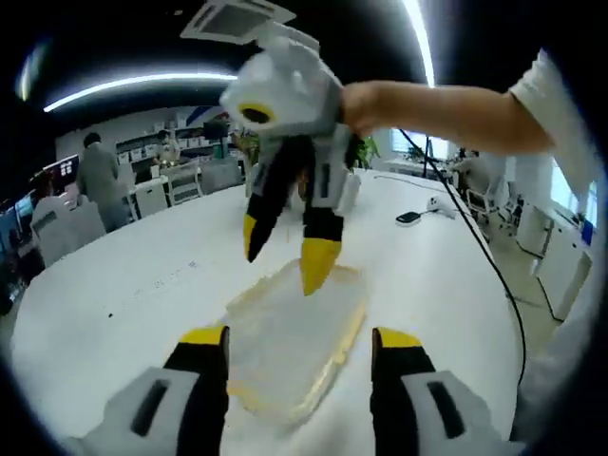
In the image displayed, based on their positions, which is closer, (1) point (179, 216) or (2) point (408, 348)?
(2) point (408, 348)

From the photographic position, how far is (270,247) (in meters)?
0.431

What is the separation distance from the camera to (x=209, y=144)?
4.659m

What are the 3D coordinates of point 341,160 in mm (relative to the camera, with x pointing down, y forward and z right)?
(-54, 135, 29)

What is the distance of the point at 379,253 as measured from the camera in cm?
39.4

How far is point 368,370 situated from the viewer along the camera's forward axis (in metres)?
0.172

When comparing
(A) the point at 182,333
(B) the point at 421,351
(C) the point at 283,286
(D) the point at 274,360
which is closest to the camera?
(B) the point at 421,351

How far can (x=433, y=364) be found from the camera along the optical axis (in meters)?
0.158

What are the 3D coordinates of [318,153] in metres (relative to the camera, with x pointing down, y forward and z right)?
(-0.062, 0.144, 0.013)

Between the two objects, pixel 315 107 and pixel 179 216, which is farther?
pixel 179 216

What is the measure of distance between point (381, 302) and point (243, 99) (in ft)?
0.960

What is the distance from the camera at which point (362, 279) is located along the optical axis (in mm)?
321

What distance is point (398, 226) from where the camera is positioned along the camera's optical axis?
20.20 inches

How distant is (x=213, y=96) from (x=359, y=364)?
5924mm

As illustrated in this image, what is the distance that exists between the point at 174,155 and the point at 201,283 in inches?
160.03

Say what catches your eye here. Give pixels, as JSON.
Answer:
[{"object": "black cable", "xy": [476, 237]}, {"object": "clear plastic food container", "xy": [290, 347]}, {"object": "white table", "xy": [123, 284]}]

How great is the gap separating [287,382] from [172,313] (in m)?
0.200

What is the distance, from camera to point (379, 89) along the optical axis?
129 millimetres
